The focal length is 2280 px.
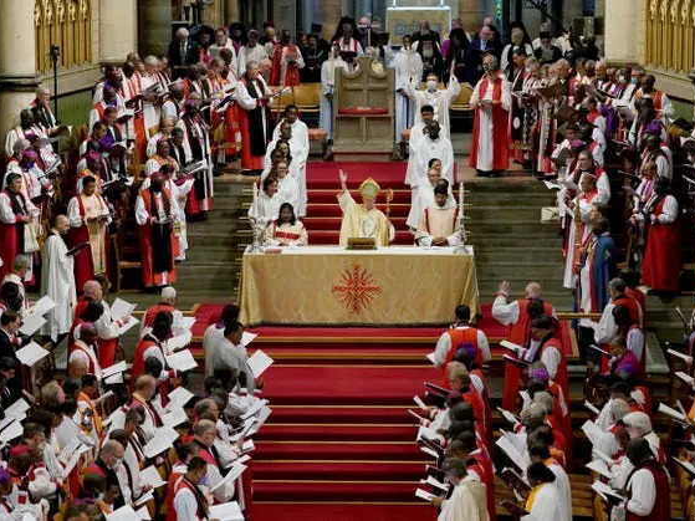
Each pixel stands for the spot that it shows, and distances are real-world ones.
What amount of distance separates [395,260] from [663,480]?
6239 mm

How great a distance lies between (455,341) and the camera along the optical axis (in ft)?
69.2

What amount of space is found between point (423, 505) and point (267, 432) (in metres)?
1.75

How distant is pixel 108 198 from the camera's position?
2533cm

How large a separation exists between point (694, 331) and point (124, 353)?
5872 mm

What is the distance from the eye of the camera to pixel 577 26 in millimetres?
37587

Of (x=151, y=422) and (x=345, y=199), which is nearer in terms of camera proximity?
(x=151, y=422)

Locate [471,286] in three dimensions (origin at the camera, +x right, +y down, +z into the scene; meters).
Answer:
(1.27, 0.27, 23.27)

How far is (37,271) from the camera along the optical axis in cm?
2512

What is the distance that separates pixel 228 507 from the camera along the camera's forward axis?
17245mm

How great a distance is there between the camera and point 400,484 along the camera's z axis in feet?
68.7

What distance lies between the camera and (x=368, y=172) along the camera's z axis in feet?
91.8

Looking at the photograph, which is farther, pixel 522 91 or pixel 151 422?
pixel 522 91

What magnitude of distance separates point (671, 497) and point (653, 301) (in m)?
4.83

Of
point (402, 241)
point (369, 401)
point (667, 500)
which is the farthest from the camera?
point (402, 241)

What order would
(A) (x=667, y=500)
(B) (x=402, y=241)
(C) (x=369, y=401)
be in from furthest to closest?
(B) (x=402, y=241)
(C) (x=369, y=401)
(A) (x=667, y=500)

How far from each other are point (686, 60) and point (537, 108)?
7.72 ft

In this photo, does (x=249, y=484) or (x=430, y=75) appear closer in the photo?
(x=249, y=484)

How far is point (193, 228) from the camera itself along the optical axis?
26380 millimetres

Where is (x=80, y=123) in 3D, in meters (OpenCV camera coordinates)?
(-3.55, -1.81, 30.20)

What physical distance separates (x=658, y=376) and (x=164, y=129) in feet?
21.6

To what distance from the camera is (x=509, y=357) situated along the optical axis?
21.3 m

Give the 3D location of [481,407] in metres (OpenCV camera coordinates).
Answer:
(1.18, 1.29, 20.09)
